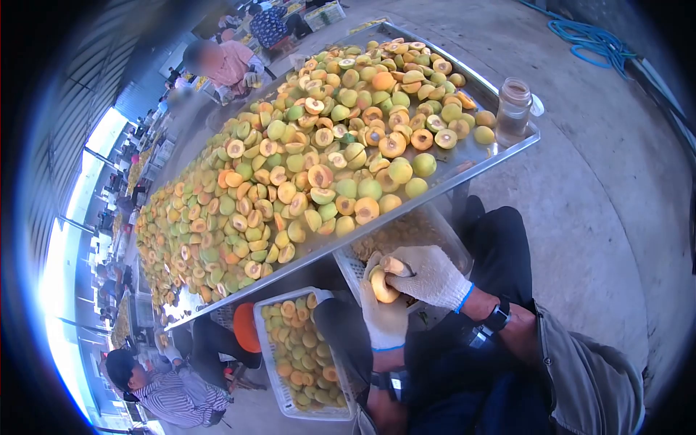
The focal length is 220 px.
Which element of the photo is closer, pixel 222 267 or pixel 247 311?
pixel 222 267

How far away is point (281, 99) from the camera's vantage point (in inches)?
26.90

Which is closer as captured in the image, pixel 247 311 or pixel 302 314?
pixel 302 314

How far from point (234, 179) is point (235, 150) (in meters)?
0.105

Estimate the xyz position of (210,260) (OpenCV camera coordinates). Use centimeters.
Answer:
(-57.6, 13.3, 65.9)

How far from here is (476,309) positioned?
0.301 meters

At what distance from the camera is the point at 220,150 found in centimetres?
64.6

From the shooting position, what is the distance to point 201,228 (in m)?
0.679

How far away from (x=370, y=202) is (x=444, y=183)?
194 millimetres

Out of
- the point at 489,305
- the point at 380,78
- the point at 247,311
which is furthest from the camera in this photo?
the point at 247,311

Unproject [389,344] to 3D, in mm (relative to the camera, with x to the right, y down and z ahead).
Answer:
(38, 218, 363)

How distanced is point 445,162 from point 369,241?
50.9cm

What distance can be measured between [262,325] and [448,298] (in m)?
0.818

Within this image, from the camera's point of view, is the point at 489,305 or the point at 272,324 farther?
the point at 272,324

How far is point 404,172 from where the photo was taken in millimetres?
535

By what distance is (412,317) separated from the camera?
876mm

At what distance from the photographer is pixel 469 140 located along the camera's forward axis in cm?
57.5

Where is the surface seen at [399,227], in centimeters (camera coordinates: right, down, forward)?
(13.1, 1.4, 92.5)

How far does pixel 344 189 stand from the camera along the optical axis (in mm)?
598

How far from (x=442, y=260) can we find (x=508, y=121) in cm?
41.3

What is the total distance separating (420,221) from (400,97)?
0.498m

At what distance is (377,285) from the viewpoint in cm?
37.1

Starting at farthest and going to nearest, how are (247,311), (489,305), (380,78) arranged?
1. (247,311)
2. (380,78)
3. (489,305)
